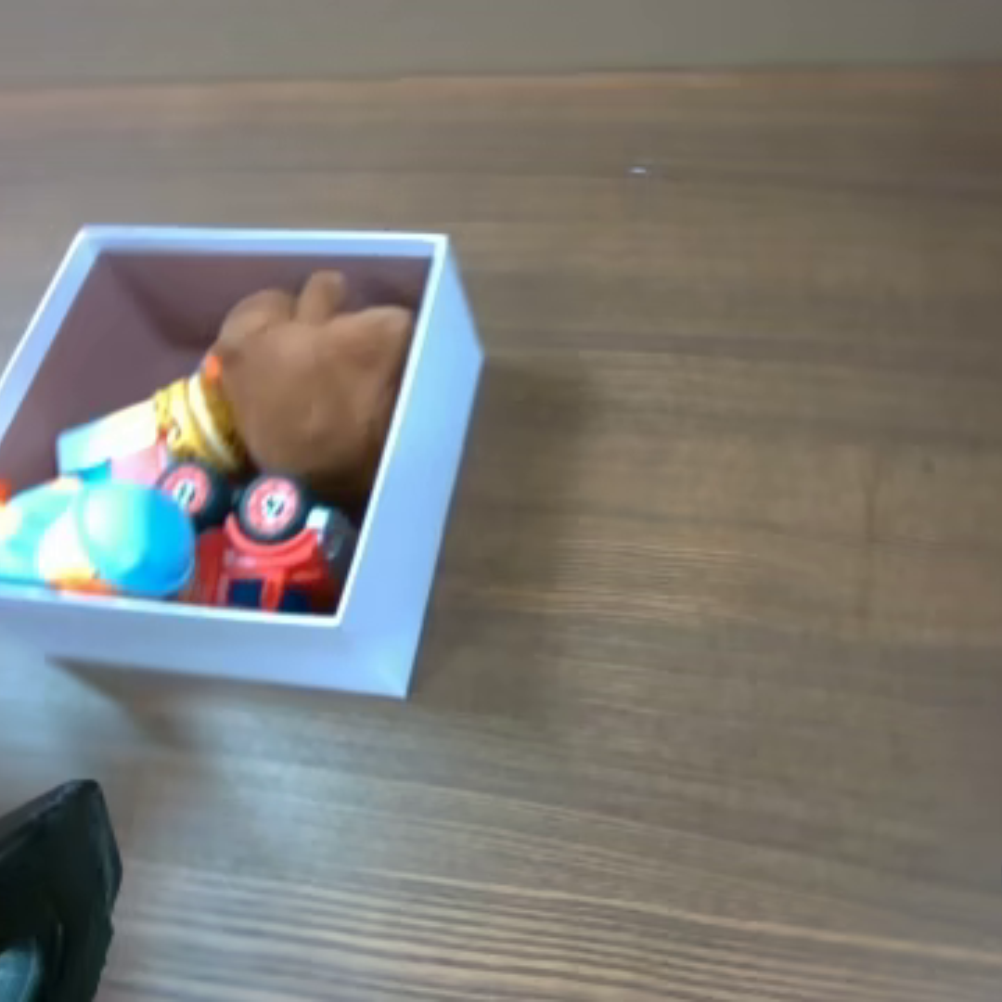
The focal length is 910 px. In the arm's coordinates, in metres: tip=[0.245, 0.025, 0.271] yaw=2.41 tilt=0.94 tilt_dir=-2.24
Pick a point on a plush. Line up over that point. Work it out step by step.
Plush: at (304, 357)
Going straight down, the gripper lands at: (634, 955)
Offset right in the picture ≈ -0.139 m
Offset up in the picture ≈ 0.233 m
Picture right, in the arm's axes = (cos(yaw), sin(yaw)) = (cos(2.41), sin(2.41)) = (-0.744, 0.668)
Picture up, in the arm's axes = (-sin(yaw), cos(yaw)) = (-0.668, -0.744)
Move = offset right × picture right + offset up × picture up = -0.139 × (-0.744, 0.668) + 0.233 × (-0.668, -0.744) = (-0.052, -0.266) m
Target = tip + move = (0.245, 0.025) + (-0.052, -0.266) = (0.193, -0.241) m
Distance to move = √((-0.052)² + (-0.266)²) = 0.271 m
Lined up before moving (within 0.02 m)? 0.271 ≥ 0.02, so no
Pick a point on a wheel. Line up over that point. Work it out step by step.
Wheel: at (274, 510)
Going straight down, the gripper lands at: (634, 955)
Offset right in the picture ≈ -0.147 m
Offset up in the picture ≈ 0.165 m
Picture right, in the arm's axes = (cos(yaw), sin(yaw)) = (cos(2.41), sin(2.41)) = (-0.744, 0.668)
Picture up, in the arm's axes = (-sin(yaw), cos(yaw)) = (-0.668, -0.744)
Move = offset right × picture right + offset up × picture up = -0.147 × (-0.744, 0.668) + 0.165 × (-0.668, -0.744) = (-0.001, -0.221) m
Target = tip + move = (0.245, 0.025) + (-0.001, -0.221) = (0.244, -0.196) m
Distance to move = √((-0.001)² + (-0.221)²) = 0.221 m
Lined up before moving (within 0.02 m)? 0.221 ≥ 0.02, so no
